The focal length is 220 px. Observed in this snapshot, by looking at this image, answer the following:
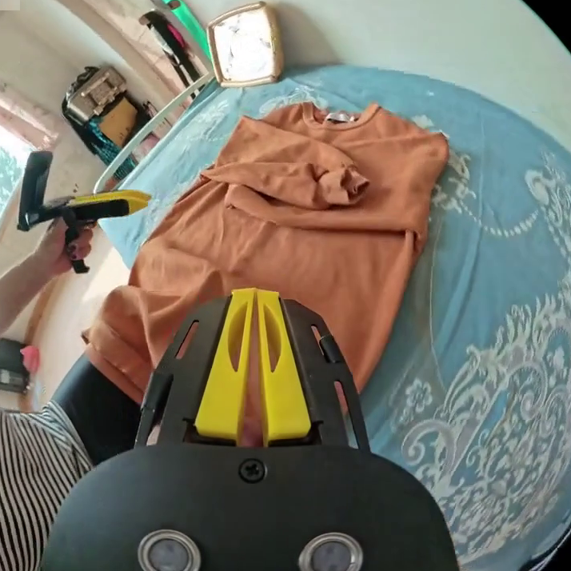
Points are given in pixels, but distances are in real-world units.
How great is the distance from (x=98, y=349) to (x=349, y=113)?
759mm

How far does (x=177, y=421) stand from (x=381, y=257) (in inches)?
12.75

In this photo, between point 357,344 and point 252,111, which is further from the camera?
point 252,111

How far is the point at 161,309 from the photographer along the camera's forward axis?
0.33 meters

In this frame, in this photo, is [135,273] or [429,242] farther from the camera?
[135,273]

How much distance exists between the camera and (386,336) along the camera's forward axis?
0.866 feet

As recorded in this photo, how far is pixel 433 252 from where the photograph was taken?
30.5 centimetres

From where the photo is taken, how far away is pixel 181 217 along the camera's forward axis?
49.1 centimetres

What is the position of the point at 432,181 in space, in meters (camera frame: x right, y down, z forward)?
(0.267, -0.186, 0.334)

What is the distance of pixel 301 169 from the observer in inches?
15.17

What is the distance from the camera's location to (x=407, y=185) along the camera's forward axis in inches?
13.31

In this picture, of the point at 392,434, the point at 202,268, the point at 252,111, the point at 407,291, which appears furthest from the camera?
the point at 252,111

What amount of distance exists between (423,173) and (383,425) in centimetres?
40.3

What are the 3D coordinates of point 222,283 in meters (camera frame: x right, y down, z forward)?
(-0.098, -0.004, 0.339)

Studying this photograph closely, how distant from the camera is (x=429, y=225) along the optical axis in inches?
12.61

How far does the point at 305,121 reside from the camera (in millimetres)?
492

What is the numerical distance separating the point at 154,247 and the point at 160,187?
27.9 cm

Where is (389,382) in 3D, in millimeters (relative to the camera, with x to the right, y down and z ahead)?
(139, 123, 261)

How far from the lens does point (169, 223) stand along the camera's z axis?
494 mm

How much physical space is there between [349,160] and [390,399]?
382 millimetres

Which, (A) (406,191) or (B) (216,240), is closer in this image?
(A) (406,191)

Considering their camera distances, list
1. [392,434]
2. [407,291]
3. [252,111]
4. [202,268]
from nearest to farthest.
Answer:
[392,434] < [407,291] < [202,268] < [252,111]

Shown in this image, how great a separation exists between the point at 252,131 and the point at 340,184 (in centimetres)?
33.2
